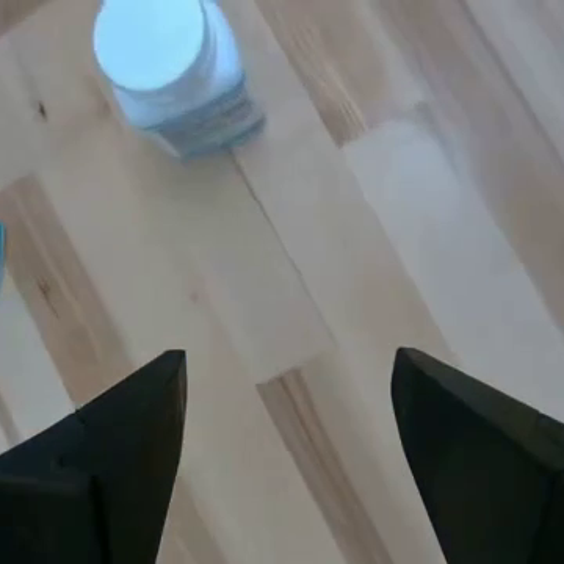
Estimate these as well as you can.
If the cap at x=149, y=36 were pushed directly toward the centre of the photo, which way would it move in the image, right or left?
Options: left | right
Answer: right
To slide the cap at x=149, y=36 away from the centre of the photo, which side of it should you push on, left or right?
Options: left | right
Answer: right
